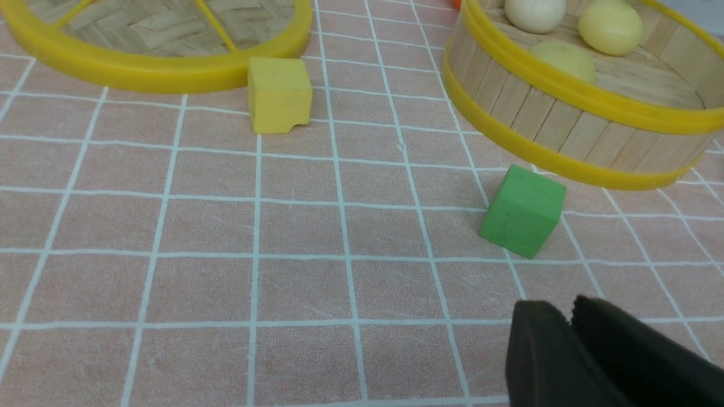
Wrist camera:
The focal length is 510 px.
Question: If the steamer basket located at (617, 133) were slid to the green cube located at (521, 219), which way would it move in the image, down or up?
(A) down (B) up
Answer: (A)

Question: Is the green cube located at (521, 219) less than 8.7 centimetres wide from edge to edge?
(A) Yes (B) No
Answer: (A)

